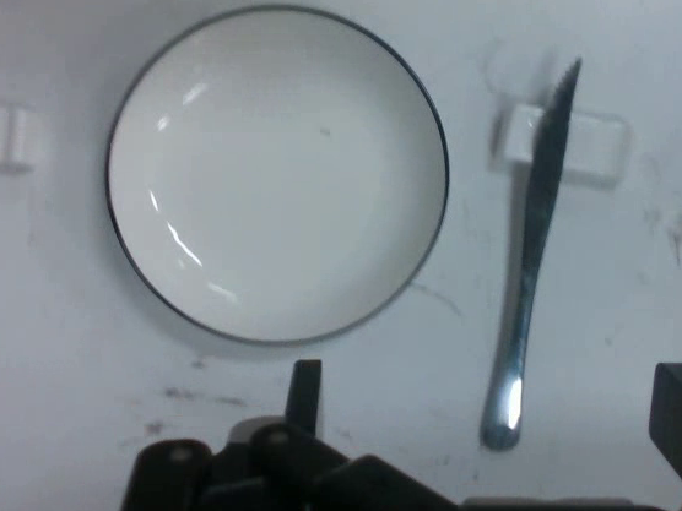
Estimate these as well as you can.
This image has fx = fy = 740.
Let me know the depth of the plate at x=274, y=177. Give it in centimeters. roughly 41.4 centimeters
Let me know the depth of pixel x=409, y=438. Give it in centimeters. roughly 42.2 centimeters
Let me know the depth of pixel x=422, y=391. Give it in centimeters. roughly 42.1 centimeters
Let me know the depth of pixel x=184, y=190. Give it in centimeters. roughly 41.3 centimeters
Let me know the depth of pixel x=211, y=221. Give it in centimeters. roughly 41.4 centimeters
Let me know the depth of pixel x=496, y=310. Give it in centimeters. roughly 41.8 centimeters
